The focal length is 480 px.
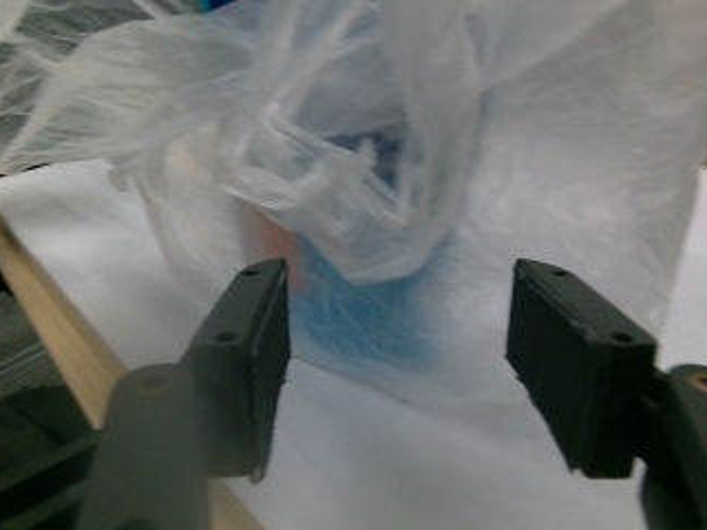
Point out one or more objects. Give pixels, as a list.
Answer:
- bag (420, 166)

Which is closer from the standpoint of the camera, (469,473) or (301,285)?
(469,473)

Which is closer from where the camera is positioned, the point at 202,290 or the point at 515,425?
the point at 515,425

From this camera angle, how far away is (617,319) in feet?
0.26

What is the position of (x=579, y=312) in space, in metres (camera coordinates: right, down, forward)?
(0.039, 0.008, 0.083)

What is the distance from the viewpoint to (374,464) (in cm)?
21.5

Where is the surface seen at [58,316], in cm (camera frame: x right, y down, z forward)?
(-20.9, 3.7, 34.0)

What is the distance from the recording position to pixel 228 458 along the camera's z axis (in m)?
0.08

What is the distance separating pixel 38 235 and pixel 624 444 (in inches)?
18.70

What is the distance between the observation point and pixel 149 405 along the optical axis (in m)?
0.06

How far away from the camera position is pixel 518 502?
197 mm

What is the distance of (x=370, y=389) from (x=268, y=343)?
177mm

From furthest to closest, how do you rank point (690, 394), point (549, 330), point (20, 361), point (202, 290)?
point (20, 361) > point (202, 290) > point (549, 330) > point (690, 394)

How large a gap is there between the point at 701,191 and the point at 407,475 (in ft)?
1.28

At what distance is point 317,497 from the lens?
8.01 inches

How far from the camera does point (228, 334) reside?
76 mm

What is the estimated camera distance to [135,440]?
0.06 metres

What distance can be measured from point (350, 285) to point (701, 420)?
181 mm
